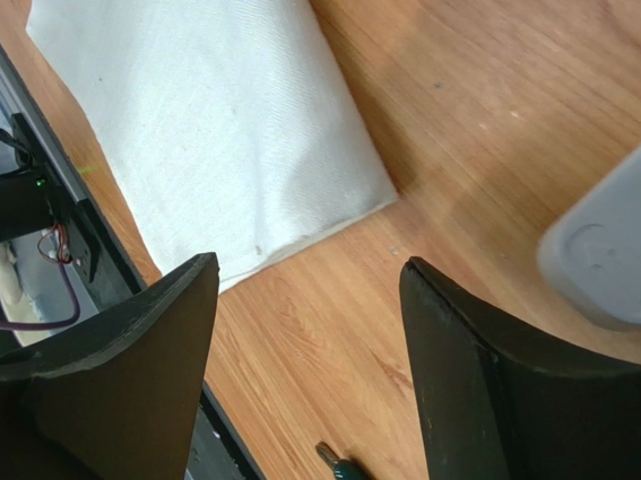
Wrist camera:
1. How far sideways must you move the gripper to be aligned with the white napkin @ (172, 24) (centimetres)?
About 6.8 centimetres to the left.
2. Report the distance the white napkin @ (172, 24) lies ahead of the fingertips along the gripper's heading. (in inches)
I'd say 5.7 inches.
